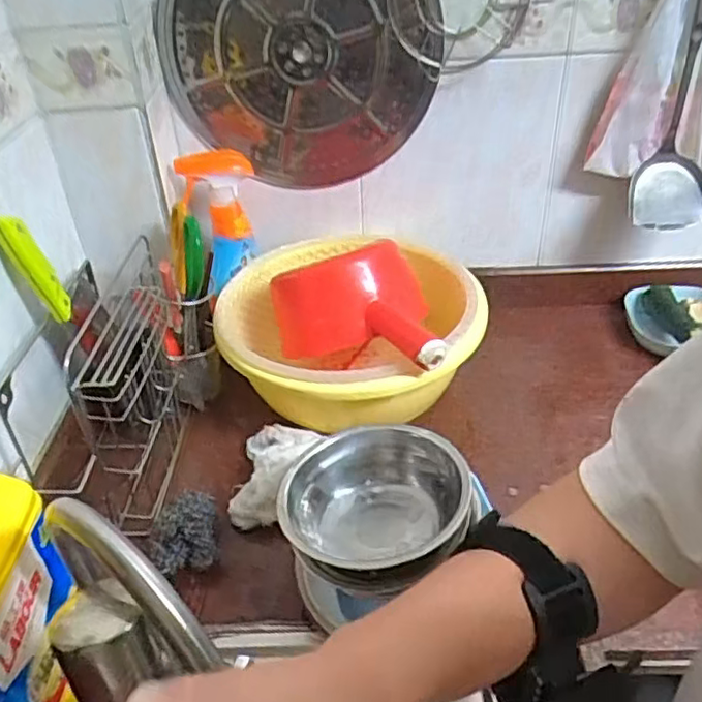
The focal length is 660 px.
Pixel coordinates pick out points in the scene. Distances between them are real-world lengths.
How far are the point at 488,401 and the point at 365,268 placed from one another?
0.765ft

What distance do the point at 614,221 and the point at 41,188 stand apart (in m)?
0.692

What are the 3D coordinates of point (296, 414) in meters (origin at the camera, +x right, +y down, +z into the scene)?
(-0.064, 0.073, 0.767)

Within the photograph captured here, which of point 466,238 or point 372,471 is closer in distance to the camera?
point 372,471

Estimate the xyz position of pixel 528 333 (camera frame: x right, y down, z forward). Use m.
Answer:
(0.254, -0.025, 0.945)

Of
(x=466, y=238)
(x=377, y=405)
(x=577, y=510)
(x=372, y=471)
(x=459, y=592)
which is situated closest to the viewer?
(x=459, y=592)

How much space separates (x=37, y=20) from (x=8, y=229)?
0.747ft

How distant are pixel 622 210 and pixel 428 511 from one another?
50.3 cm

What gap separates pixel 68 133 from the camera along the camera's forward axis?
2.350 feet

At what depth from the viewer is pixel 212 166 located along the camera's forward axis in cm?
78.5

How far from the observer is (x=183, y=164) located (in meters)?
0.782

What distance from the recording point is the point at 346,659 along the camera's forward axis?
25.9 cm

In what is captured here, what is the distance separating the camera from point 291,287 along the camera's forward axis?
30.05 inches

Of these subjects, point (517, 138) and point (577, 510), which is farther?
point (517, 138)

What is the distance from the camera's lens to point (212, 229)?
2.743 feet

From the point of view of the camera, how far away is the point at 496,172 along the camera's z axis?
36.56 inches

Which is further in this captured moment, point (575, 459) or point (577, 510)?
point (575, 459)

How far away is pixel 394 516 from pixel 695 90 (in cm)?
62.8

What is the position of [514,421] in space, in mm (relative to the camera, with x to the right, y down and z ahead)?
(199, 86, 805)

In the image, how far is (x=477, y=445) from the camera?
0.771 metres

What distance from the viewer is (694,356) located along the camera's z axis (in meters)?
0.325

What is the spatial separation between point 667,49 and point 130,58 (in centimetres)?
60.0

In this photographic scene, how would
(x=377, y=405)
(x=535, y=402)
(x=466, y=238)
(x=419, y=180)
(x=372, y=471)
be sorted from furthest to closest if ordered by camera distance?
(x=466, y=238), (x=419, y=180), (x=535, y=402), (x=377, y=405), (x=372, y=471)
